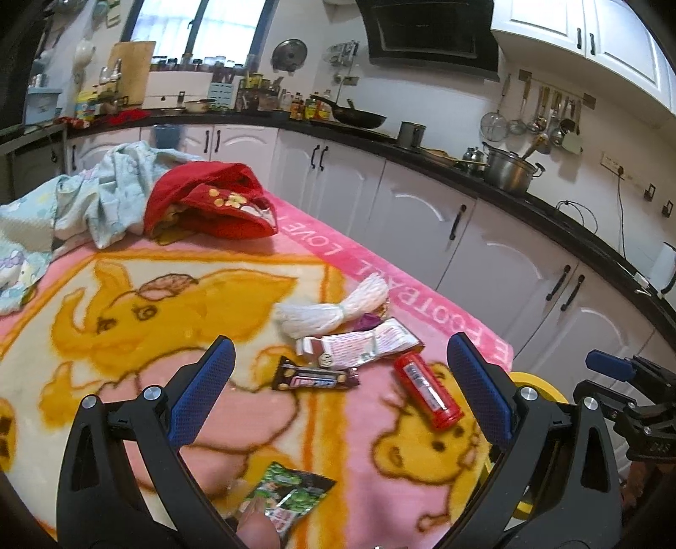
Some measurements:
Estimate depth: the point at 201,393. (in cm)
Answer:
7.7 centimetres
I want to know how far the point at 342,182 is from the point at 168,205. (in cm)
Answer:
90.7 centimetres
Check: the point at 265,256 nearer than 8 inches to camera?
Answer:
No
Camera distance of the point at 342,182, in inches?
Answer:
45.0 inches
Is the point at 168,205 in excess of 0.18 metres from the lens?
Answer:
Yes
